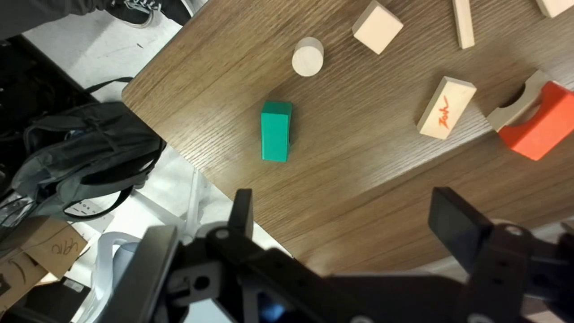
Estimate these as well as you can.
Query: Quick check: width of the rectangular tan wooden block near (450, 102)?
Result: Looks like 35 mm.
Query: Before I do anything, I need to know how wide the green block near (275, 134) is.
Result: The green block near (275, 134): about 31 mm.
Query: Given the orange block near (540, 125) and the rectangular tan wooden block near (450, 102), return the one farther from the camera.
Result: The rectangular tan wooden block lies farther out.
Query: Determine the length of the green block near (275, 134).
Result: I make the green block near (275, 134) about 66 mm.
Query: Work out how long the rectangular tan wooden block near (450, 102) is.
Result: Roughly 62 mm.
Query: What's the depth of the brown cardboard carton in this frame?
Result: Somewhere near 1216 mm.
